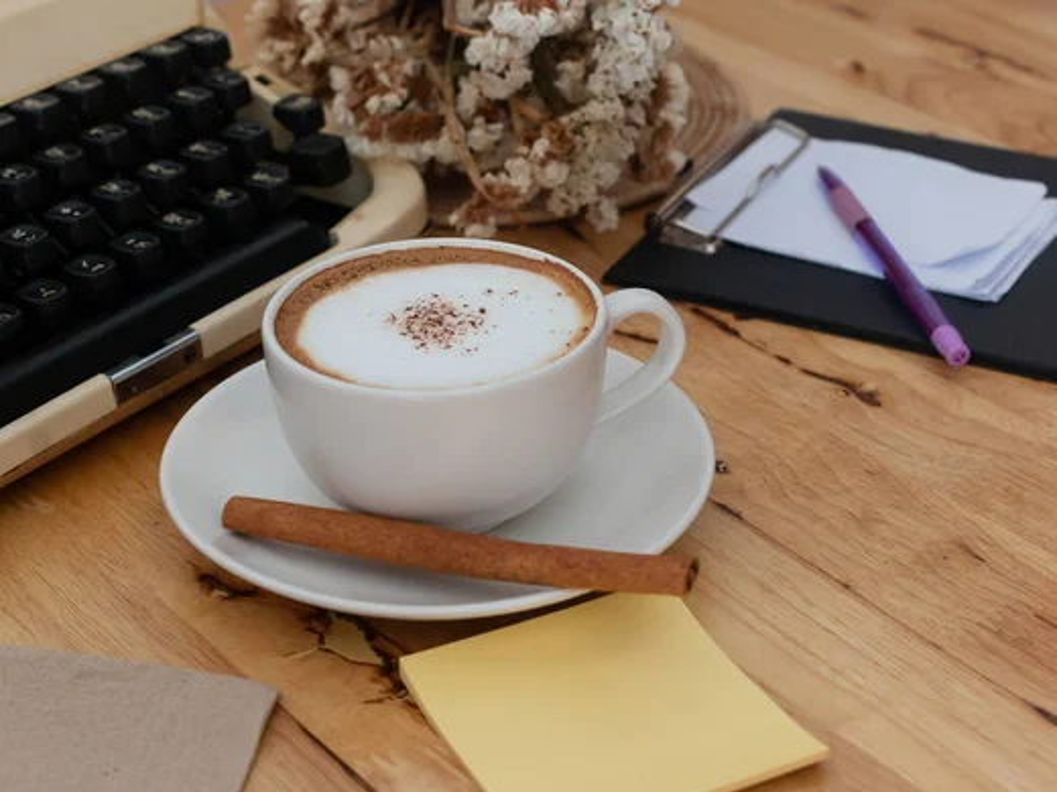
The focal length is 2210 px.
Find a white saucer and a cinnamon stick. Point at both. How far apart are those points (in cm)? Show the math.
White saucer: pixel (582, 510), depth: about 62.6 cm
Cinnamon stick: pixel (460, 549), depth: about 58.9 cm
Offset in the image plane: about 3.6 cm
Depth offset = 62.6 - 58.9 = 3.7 cm
Total distance = sqrt(offset in the image plane^2 + depth offset^2) = sqrt(3.6^2 + 3.7^2) = 5.2 cm
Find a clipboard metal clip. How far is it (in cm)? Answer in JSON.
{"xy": [681, 206], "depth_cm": 81.2}
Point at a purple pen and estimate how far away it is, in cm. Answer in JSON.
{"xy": [897, 271], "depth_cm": 75.4}
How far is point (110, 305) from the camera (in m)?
0.698
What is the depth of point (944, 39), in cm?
98.6
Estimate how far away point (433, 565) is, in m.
0.591
